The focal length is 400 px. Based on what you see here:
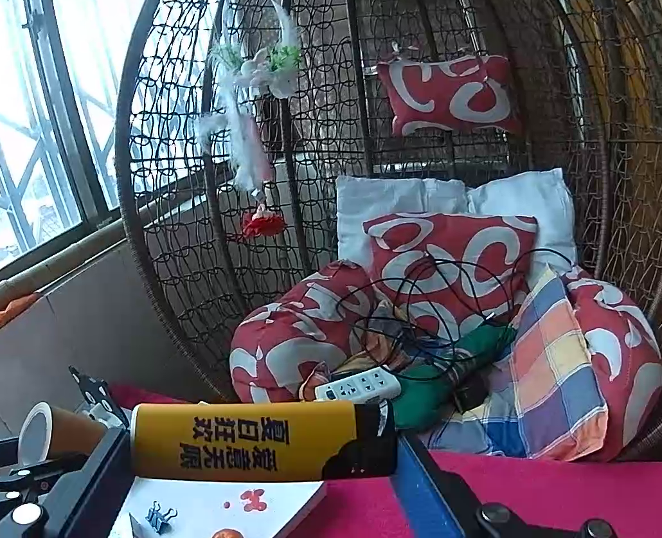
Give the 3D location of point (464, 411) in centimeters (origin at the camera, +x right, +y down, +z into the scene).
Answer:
(22.1, 21.7, 58.0)

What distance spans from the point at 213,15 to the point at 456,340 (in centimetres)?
76.6

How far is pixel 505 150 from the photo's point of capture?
0.886 m

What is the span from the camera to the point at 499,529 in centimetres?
6.2

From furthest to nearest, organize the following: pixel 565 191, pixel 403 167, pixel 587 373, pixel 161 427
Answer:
1. pixel 403 167
2. pixel 565 191
3. pixel 587 373
4. pixel 161 427

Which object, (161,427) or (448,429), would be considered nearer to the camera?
(161,427)

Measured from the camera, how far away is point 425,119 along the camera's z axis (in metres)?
0.842

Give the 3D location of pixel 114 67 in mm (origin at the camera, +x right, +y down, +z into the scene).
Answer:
(-589, -619, 921)

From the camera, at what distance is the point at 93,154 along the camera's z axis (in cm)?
74.8

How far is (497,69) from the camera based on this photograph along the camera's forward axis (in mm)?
726

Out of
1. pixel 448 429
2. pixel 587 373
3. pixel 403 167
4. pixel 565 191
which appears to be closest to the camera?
pixel 587 373

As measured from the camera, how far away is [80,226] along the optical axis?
2.536 ft

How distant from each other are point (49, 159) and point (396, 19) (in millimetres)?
874

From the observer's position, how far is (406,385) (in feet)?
1.935

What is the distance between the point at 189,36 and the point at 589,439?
2.830 feet

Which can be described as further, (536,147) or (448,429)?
(536,147)

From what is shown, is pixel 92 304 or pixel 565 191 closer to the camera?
pixel 92 304

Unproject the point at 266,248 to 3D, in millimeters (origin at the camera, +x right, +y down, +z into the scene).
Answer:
(-140, -46, 854)

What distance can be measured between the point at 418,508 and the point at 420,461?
0.012 m

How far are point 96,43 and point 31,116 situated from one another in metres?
0.330

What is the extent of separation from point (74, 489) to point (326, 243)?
90.1cm

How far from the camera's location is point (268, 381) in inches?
22.80

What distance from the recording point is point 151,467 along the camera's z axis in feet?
0.300
